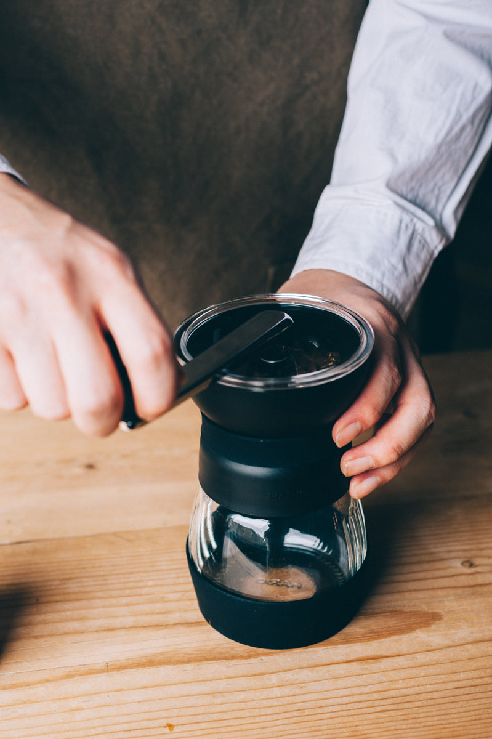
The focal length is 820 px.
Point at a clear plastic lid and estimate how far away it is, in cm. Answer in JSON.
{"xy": [292, 351], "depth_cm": 39.4}
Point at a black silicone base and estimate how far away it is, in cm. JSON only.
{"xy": [278, 613], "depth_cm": 40.6}
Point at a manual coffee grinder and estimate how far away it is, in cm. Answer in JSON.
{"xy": [278, 474], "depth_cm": 38.3}
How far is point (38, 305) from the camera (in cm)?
31.6
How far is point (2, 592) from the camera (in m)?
0.459
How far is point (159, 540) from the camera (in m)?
0.491
